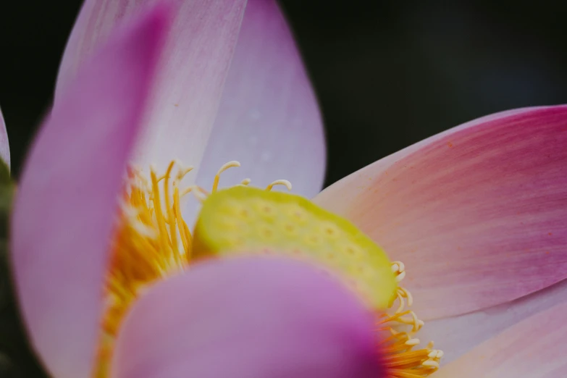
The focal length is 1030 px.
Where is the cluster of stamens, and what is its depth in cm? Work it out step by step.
Position in the image: (148, 243)
Edges: (94, 374), (187, 167)
Size in the image = √((187 - 94)² + (374 - 167)²) = 227 px
Real size ≈ 3.7 cm
Distance = focal length · real size / size in the image = 1030 · 3.7 / 227 = 16.8 cm
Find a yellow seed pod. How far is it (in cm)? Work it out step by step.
Position in the image: (293, 238)
Edges: (202, 208), (393, 274)
Size in the image = √((393 - 202)² + (274 - 208)²) = 202 px
Real size ≈ 3.3 cm
Distance = focal length · real size / size in the image = 1030 · 3.3 / 202 = 16.8 cm
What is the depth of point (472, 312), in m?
0.19
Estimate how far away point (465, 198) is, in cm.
18.5
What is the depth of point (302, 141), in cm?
20.6
